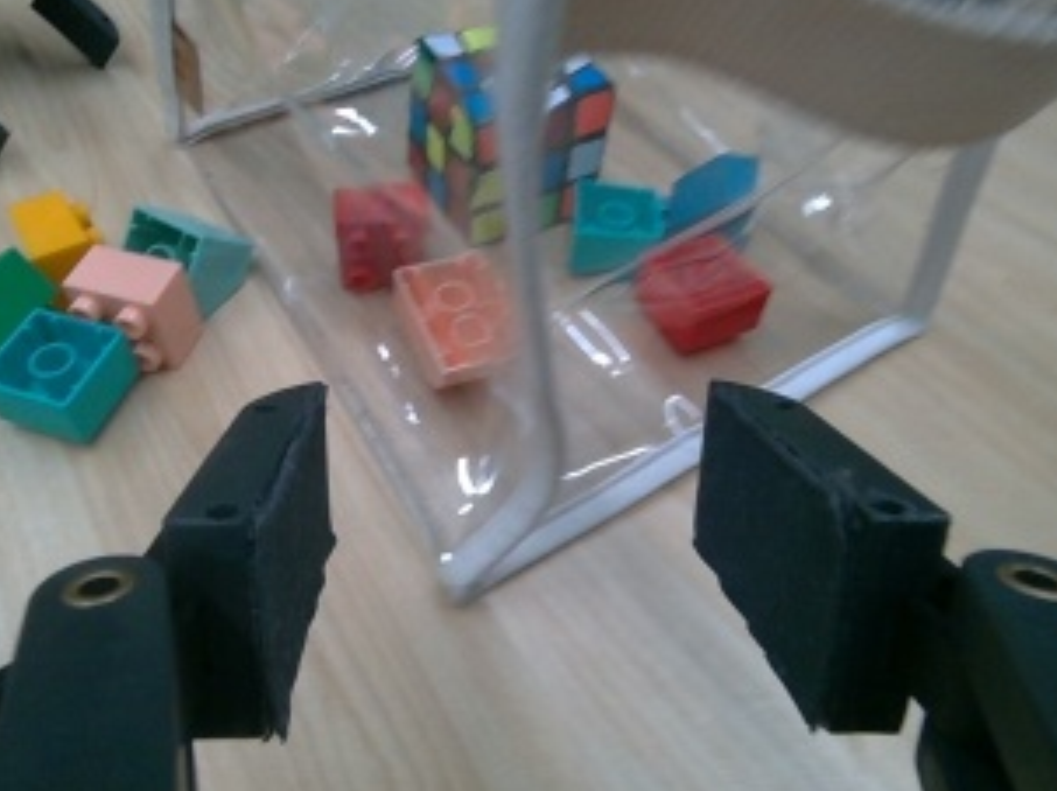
1. Which way, left or right, should the colour-tile puzzle cube at (453, 138) be dragged across the image to reach the teal building block at (57, 376)?
(A) left
(B) right
(A)
2. Suppose the fingers open to 20 mm. Is the teal building block at (57, 376) narrow enough to slip between them?
(A) No
(B) Yes
(A)
3. Judging by the image, which way, down or up, should the teal building block at (57, 376) go to reach the colour-tile puzzle cube at (453, 138)?
(A) up
(B) down
(A)
